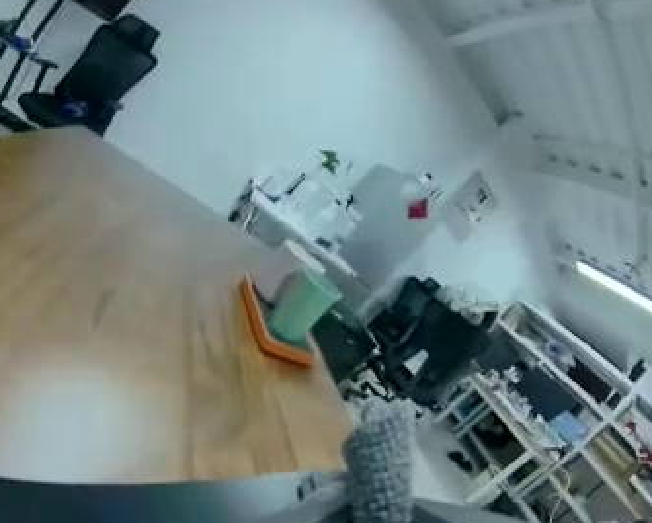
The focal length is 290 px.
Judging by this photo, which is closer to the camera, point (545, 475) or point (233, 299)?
point (233, 299)

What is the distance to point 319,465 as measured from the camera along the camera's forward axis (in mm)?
249

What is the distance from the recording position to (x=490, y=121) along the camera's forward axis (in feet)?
8.344

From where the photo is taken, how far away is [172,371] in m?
0.246

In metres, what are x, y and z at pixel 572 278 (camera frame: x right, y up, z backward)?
(3.255, -0.038, -3.137)

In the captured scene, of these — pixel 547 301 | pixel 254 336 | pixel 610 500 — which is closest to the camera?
pixel 254 336

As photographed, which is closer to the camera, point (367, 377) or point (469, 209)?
point (367, 377)

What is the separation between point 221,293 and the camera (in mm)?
440

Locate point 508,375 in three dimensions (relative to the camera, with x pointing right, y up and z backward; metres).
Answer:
(1.711, -1.014, -2.271)

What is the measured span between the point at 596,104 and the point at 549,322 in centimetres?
236.9

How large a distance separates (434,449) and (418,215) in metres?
2.079

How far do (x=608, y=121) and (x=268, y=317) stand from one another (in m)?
2.630

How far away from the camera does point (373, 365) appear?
82.20 inches

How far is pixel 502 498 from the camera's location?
156.2 cm

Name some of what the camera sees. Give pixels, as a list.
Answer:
- cloth [379, 514]

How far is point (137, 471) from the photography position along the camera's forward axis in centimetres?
14.6

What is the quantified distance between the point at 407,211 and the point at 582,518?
305.6 centimetres

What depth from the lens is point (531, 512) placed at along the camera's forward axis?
61.49 inches
